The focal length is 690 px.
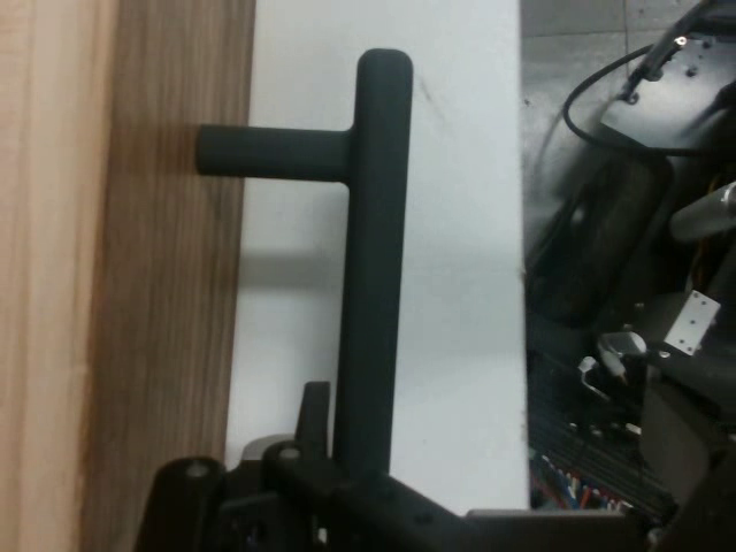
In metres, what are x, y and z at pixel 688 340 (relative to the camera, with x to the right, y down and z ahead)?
(0.234, 0.048, 0.513)

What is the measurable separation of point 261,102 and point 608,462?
1.586 ft

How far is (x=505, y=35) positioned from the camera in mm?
255

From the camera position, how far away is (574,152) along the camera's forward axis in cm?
81.1

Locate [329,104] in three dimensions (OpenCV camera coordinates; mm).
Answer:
(-14, -63, 257)

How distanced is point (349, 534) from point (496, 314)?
15.0cm

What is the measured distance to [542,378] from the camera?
0.615 m

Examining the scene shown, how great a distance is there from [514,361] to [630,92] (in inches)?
20.78

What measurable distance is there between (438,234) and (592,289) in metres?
0.439

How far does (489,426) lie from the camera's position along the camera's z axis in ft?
0.811

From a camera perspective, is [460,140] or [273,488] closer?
[273,488]

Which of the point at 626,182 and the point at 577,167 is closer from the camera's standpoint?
the point at 626,182

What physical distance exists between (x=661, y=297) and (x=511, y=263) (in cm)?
37.1

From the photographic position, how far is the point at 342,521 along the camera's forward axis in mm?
111

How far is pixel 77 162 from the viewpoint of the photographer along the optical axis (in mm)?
120

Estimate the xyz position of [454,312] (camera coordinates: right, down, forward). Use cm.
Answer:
(3.1, 1.3, 25.0)

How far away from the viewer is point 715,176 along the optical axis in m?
0.682

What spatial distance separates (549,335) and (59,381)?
59.2 centimetres

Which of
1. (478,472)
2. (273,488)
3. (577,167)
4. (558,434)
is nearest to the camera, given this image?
(273,488)

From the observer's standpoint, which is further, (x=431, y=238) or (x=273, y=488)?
(x=431, y=238)

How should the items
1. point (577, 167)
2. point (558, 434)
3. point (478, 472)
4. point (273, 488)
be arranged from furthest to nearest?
point (577, 167), point (558, 434), point (478, 472), point (273, 488)

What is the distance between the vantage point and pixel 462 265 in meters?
0.251

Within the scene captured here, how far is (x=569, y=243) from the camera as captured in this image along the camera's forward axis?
26.11 inches
